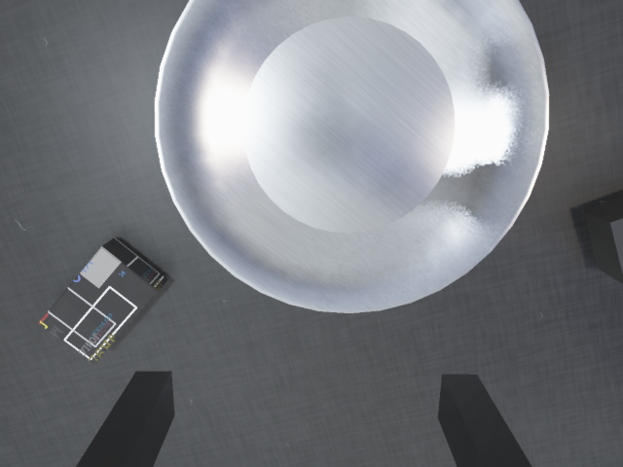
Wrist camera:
### Estimate the camera's range to the plate at [350, 141]. Give it in millimeters. Just the number.
309

### What's the range from the camera to the box at [102, 300]? Give it in millimeters. Just the number.
321

### How far is the point at [619, 79] located from the box at [102, 300]? Give it in millimeters. Just the number.
356

